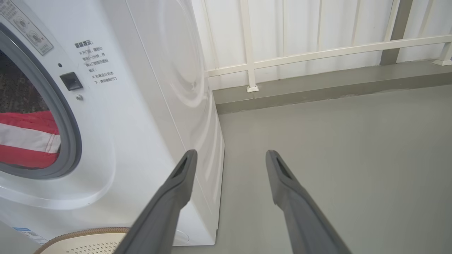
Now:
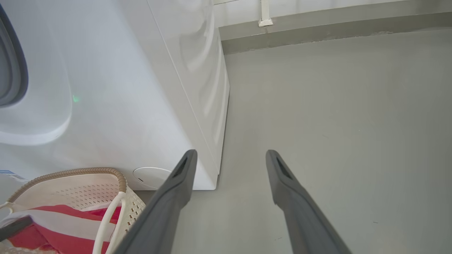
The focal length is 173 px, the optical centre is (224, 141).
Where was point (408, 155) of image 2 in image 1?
[377, 205]
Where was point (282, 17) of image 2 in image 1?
[266, 82]
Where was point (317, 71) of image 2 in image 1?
[297, 130]
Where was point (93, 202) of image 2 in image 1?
out of view
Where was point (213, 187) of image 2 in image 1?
[212, 242]
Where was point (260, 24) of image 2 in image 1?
[248, 90]
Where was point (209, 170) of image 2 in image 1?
[209, 227]
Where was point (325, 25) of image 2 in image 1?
[301, 91]
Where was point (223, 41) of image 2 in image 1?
[217, 104]
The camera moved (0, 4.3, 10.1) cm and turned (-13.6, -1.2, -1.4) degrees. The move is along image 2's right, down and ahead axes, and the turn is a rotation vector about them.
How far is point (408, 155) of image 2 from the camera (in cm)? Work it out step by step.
Same point in image 1: (377, 205)
Lens distortion: too large to triangulate
Depth ≈ 38.7 cm
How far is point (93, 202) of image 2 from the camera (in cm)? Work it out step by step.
Same point in image 1: out of view, so can't triangulate
Depth ≈ 42.9 cm
